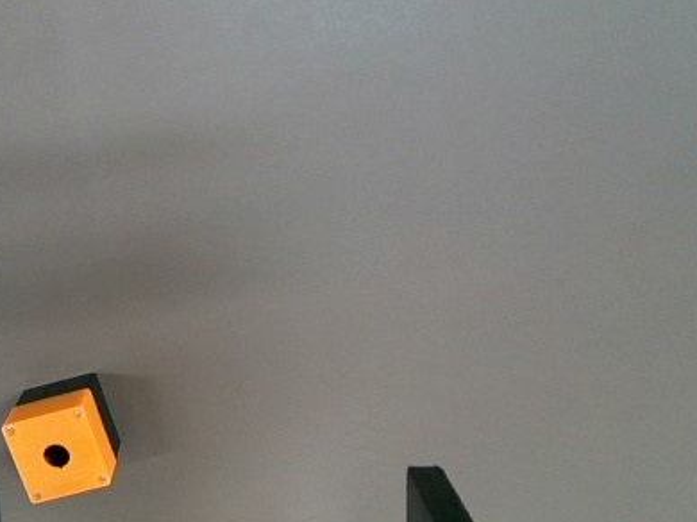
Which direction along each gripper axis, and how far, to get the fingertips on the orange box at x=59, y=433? 14.3 cm left; 15.9 cm down; 39.5 cm forward.
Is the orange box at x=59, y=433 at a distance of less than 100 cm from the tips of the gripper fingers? Yes.
